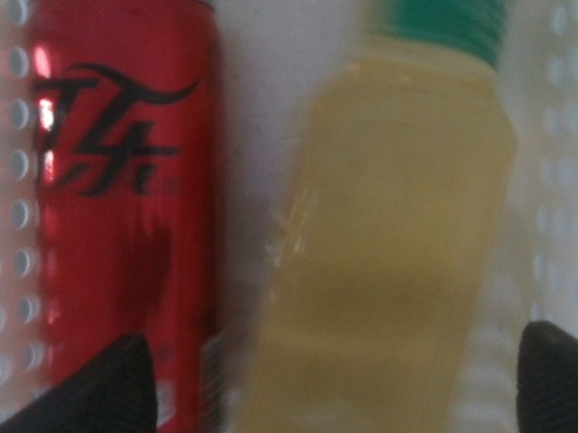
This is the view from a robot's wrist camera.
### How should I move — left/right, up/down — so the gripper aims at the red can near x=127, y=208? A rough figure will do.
2 inches to the left, 1 inch up

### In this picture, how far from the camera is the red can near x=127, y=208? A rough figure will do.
7 inches

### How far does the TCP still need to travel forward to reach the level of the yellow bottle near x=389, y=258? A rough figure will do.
2 inches

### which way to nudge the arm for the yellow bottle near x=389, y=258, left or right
right

